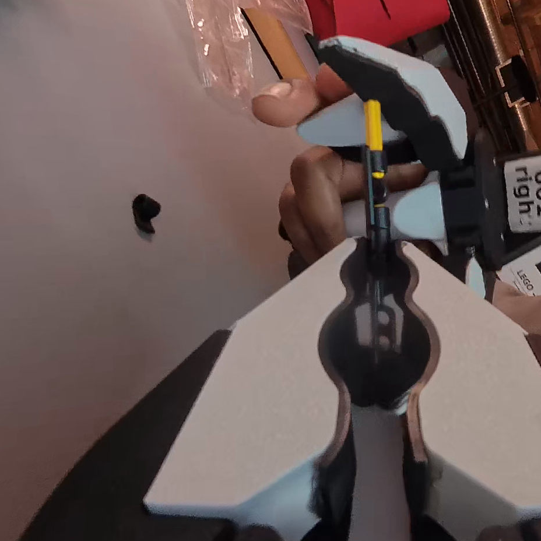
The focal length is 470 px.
Give the depth of point (540, 462) relative to the camera.
A. 1.3 centimeters
B. 2.9 centimeters
C. 0.6 centimeters
D. 6.1 centimeters
D
Give the depth of point (148, 369) relative to the camera.
A. 33.0 centimeters
B. 123.2 centimeters
C. 17.1 centimeters
D. 63.8 centimeters
C
Give the depth of point (137, 248) relative to the camera.
A. 14.1 centimeters
B. 19.9 centimeters
C. 10.1 centimeters
B
Give the depth of point (510, 327) relative to the camera.
A. 8.8 centimeters
B. 29.6 centimeters
C. 16.1 centimeters
D. 54.4 centimeters
A
Give the depth of point (438, 358) relative to the camera.
A. 8.4 centimeters
B. 4.3 centimeters
A
